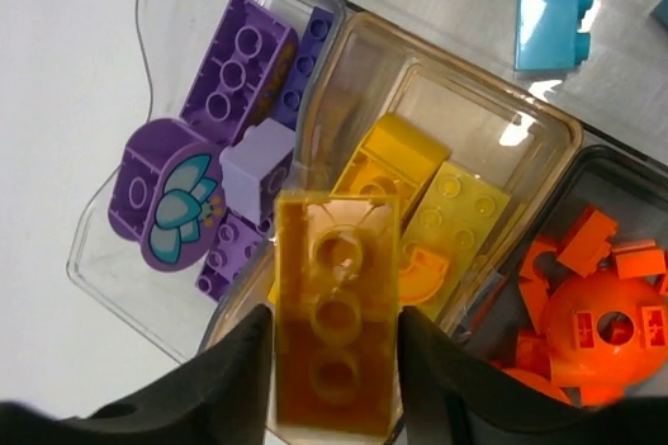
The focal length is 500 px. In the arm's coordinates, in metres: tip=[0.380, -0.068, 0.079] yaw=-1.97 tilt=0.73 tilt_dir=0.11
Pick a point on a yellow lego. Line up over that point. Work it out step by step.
Yellow lego: pixel (337, 241)
Where the gripper would land: (335, 317)
Offset right in the image: about 0.006 m
Offset up in the image: about 0.026 m
Image right, in the arm's axes = (cos(yaw), sin(yaw)) = (cos(-1.97), sin(-1.97)) = (-0.389, -0.921)
Image up, in the arm's axes = (-sin(yaw), cos(yaw)) = (0.921, -0.389)
Move = offset right * image right + offset up * image up = 0.006 * (-0.389, -0.921) + 0.026 * (0.921, -0.389) = (0.022, -0.016) m
Target = tip + move = (0.380, -0.068) + (0.022, -0.016) = (0.402, -0.084) m
Length of the move = sqrt(0.022^2 + (-0.016)^2) = 0.027 m
Lined up before moving (within 0.02 m)? 0.027 >= 0.02, so no
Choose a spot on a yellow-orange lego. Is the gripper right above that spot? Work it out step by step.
Yellow-orange lego: pixel (396, 159)
Where the gripper would land: (335, 317)
Offset right in the image: about -0.003 m
Offset up in the image: about 0.043 m
Image right, in the arm's axes = (cos(yaw), sin(yaw)) = (cos(-1.97), sin(-1.97)) = (-0.389, -0.921)
Image up, in the arm's axes = (-sin(yaw), cos(yaw)) = (0.921, -0.389)
Move = offset right * image right + offset up * image up = -0.003 * (-0.389, -0.921) + 0.043 * (0.921, -0.389) = (0.041, -0.014) m
Target = tip + move = (0.380, -0.068) + (0.041, -0.014) = (0.421, -0.082) m
Length of the move = sqrt(0.041^2 + (-0.014)^2) = 0.043 m
Lined up (within 0.02 m)? 0.043 >= 0.02, so no
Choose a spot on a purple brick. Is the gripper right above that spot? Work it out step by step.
Purple brick: pixel (255, 165)
Where the gripper would land: (335, 317)
Offset right in the image: about -0.053 m
Offset up in the image: about 0.042 m
Image right, in the arm's axes = (cos(yaw), sin(yaw)) = (cos(-1.97), sin(-1.97)) = (-0.389, -0.921)
Image up, in the arm's axes = (-sin(yaw), cos(yaw)) = (0.921, -0.389)
Move = offset right * image right + offset up * image up = -0.053 * (-0.389, -0.921) + 0.042 * (0.921, -0.389) = (0.059, 0.032) m
Target = tip + move = (0.380, -0.068) + (0.059, 0.032) = (0.439, -0.036) m
Length of the move = sqrt(0.059^2 + 0.032^2) = 0.067 m
Lined up (within 0.02 m)? 0.067 >= 0.02, so no
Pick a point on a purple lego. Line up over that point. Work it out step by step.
Purple lego: pixel (250, 55)
Where the gripper would land: (335, 317)
Offset right in the image: about -0.068 m
Offset up in the image: about 0.087 m
Image right, in the arm's axes = (cos(yaw), sin(yaw)) = (cos(-1.97), sin(-1.97)) = (-0.389, -0.921)
Image up, in the arm's axes = (-sin(yaw), cos(yaw)) = (0.921, -0.389)
Move = offset right * image right + offset up * image up = -0.068 * (-0.389, -0.921) + 0.087 * (0.921, -0.389) = (0.107, 0.029) m
Target = tip + move = (0.380, -0.068) + (0.107, 0.029) = (0.487, -0.039) m
Length of the move = sqrt(0.107^2 + 0.029^2) = 0.111 m
Lined up before moving (within 0.02 m)? 0.111 >= 0.02, so no
